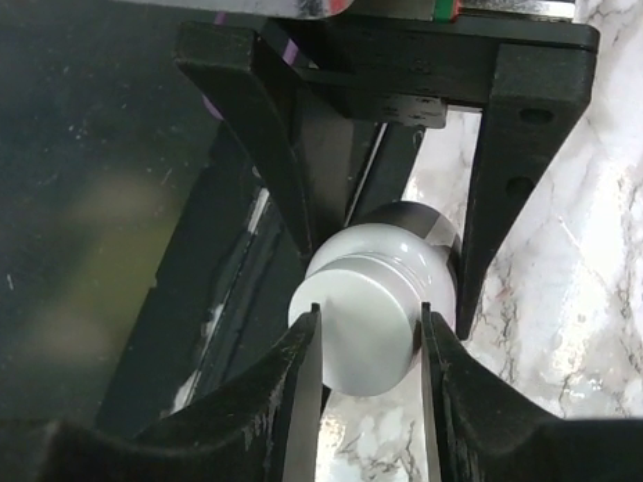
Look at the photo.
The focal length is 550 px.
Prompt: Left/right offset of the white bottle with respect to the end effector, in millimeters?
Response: 5 millimetres to the right.

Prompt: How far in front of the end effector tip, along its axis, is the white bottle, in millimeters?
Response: 15 millimetres.

